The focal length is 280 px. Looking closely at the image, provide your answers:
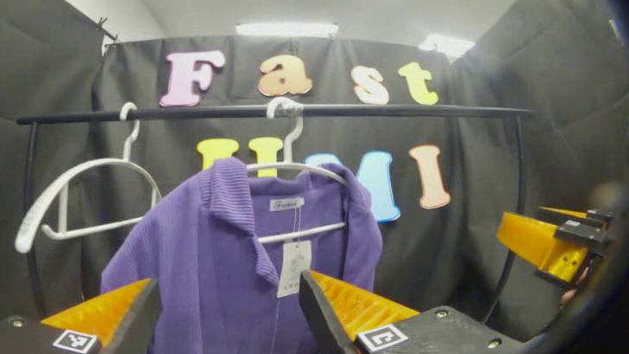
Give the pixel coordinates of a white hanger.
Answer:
[288,163]

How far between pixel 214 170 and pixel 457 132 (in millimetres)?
1248

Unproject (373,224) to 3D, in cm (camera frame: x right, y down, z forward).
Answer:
(8.8, 7.8, 39.5)

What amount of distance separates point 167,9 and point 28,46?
6.955 ft

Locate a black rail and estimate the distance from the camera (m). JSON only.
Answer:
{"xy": [272, 112], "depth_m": 0.328}

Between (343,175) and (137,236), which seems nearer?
(137,236)

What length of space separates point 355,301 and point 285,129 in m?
1.015

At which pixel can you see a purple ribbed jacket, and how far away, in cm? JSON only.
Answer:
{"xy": [228, 291], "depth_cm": 24.6}

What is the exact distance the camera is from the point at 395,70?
1.264 meters

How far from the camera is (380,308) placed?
108 mm

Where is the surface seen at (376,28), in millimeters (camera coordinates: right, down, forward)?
(884, -1890, 2812)

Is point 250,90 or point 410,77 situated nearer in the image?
point 250,90

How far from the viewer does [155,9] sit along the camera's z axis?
1.952 metres

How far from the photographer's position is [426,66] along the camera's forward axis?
1326 millimetres

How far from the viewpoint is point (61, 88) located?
695 millimetres

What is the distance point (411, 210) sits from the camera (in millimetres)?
1043

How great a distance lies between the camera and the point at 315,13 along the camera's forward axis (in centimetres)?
248.6

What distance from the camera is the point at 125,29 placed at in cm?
148.3

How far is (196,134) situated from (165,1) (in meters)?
2.100

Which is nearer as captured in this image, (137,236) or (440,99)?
(137,236)
